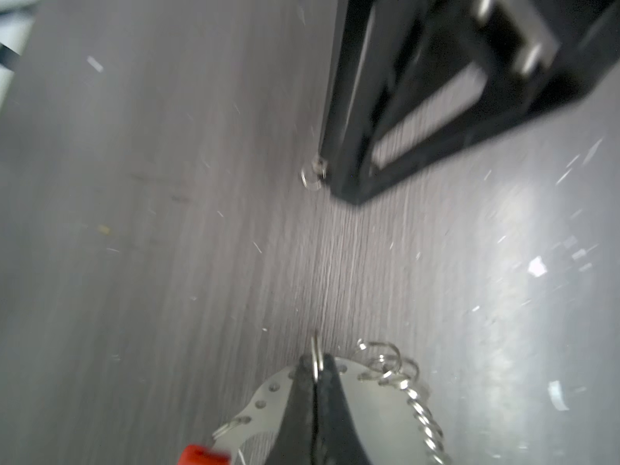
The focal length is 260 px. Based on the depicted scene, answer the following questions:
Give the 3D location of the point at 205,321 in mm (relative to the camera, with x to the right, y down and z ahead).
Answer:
(-82, 65, 210)

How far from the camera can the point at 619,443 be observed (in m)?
0.16

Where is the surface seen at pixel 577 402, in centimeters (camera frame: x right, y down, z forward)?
(17.2, 10.2, 16.8)

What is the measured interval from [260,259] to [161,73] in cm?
20.1

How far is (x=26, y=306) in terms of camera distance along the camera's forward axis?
0.772ft

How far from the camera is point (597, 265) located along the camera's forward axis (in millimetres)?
176

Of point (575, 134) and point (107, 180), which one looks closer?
point (575, 134)

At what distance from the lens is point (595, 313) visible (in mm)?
173

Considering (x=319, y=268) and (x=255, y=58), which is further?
(x=255, y=58)

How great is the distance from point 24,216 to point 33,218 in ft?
0.04

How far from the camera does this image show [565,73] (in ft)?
0.22

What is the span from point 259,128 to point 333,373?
0.20 metres

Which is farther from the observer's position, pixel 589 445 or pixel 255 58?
pixel 255 58

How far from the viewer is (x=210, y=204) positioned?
22.3cm

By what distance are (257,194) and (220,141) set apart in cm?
6.0

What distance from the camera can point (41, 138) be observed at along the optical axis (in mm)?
261

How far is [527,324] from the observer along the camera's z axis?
0.18 m
